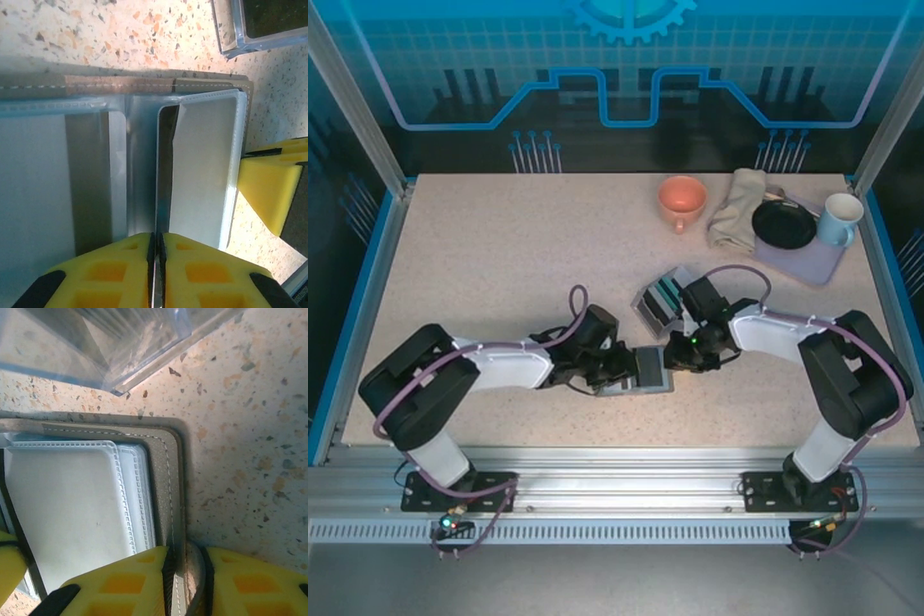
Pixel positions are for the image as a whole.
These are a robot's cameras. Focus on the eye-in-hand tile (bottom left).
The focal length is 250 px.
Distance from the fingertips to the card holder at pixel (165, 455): 1.6 inches.
